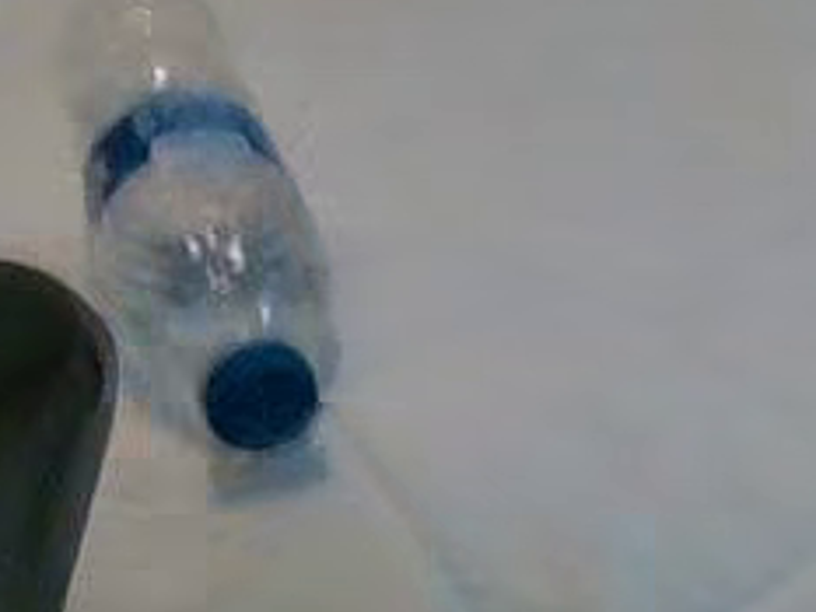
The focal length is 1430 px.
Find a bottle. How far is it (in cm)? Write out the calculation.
Position in the image: (187, 204)
Opposite edges: (89, 270), (297, 186)
Size in pixels = sqrt((297 - 89)**2 + (270 - 186)**2) = 224 px
Real size ~ 6.3 cm
Depth = focal length * real size / size in pixels = 1430 * 6.3 / 224 = 40.2 cm
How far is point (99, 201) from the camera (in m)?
0.40
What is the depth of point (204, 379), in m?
0.36
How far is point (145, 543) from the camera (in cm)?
35.7
